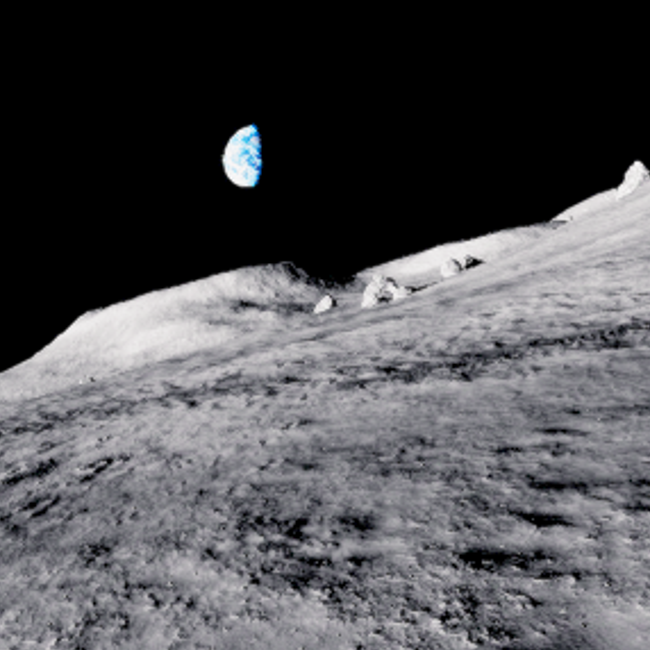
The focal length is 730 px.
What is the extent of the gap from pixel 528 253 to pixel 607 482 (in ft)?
226

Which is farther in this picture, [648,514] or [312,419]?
[312,419]

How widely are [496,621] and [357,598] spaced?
1.46 m

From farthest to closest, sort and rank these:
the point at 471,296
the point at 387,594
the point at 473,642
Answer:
the point at 471,296
the point at 387,594
the point at 473,642

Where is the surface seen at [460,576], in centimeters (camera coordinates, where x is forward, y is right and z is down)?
(727, 119, 235)

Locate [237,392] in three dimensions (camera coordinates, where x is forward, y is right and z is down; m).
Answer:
(31.86, -4.08, 2.92)

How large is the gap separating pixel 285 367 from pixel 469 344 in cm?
1305

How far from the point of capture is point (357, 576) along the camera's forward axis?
7.78m

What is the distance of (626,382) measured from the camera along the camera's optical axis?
14.7 metres

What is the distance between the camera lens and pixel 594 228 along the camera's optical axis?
69734mm

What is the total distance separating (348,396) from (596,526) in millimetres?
14173

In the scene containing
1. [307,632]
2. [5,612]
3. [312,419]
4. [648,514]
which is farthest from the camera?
[312,419]

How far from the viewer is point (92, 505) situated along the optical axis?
1439cm

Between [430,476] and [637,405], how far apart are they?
3873mm

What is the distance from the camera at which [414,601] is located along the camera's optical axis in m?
6.92

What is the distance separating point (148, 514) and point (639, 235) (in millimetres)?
48803

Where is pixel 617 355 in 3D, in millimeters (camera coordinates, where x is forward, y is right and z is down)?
(18078, 6517, 662)

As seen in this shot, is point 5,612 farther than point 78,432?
No

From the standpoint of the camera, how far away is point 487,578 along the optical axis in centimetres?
710

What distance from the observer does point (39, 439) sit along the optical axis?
31.8 m

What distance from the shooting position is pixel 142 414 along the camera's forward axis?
32084 millimetres

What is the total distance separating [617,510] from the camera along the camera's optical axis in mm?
8171

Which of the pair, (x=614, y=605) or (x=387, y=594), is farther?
(x=387, y=594)
